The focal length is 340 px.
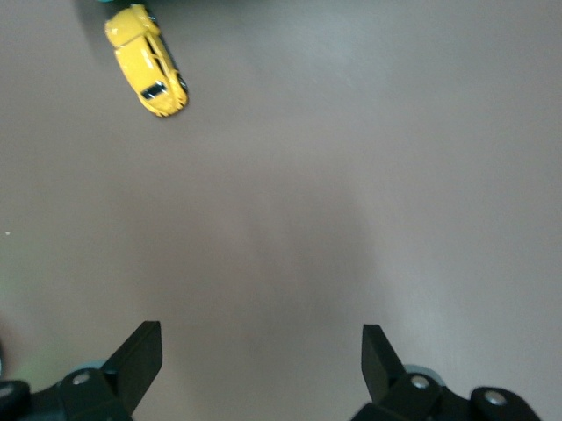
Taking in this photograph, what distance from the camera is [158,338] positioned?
146 mm

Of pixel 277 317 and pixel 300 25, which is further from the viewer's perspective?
pixel 277 317

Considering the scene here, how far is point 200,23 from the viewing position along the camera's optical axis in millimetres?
340

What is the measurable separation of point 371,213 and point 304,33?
193mm

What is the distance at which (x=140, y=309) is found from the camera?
0.422 m

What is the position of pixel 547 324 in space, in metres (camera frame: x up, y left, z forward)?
(-0.119, -0.286, 0.367)

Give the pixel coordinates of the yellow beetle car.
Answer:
(147, 60)

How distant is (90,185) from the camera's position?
1.285 ft

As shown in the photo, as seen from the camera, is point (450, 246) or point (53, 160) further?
point (53, 160)

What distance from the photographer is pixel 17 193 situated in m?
0.406

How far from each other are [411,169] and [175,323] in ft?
1.082

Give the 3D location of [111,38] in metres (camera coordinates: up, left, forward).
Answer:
(0.174, 0.170, 0.332)

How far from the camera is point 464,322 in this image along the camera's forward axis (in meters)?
0.377

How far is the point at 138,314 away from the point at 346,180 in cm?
30.4

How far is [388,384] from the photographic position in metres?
0.114

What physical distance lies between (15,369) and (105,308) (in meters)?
0.181

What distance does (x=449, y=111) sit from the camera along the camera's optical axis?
0.330 metres

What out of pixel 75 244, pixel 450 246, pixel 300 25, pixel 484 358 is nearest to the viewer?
pixel 300 25
